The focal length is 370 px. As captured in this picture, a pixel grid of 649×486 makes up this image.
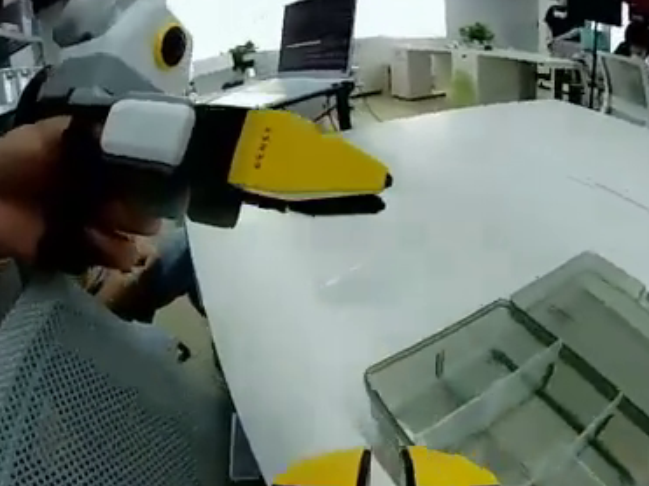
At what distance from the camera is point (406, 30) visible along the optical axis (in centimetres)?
451.0

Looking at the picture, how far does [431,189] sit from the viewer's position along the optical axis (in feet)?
1.636

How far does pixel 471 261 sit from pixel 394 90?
4937mm

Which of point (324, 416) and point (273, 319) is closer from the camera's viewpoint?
point (324, 416)

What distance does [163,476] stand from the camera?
0.537 ft

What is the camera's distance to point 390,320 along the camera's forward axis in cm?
29.9

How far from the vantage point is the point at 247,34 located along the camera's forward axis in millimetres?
3916

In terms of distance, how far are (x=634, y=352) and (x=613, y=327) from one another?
0.027 m

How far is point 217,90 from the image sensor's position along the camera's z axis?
249.8cm

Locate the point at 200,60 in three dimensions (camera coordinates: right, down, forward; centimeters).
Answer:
(-94.7, -136.4, 240.6)

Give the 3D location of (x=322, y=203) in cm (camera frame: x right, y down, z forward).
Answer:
(-0.1, -1.9, 17.5)

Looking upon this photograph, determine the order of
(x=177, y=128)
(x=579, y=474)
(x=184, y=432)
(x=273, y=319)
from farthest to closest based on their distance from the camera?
1. (x=273, y=319)
2. (x=184, y=432)
3. (x=579, y=474)
4. (x=177, y=128)

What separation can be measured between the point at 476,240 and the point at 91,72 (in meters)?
0.375

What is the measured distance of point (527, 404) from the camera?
0.203m

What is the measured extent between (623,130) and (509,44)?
218.19 inches

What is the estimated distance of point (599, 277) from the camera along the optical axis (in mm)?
250

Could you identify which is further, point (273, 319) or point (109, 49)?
point (273, 319)
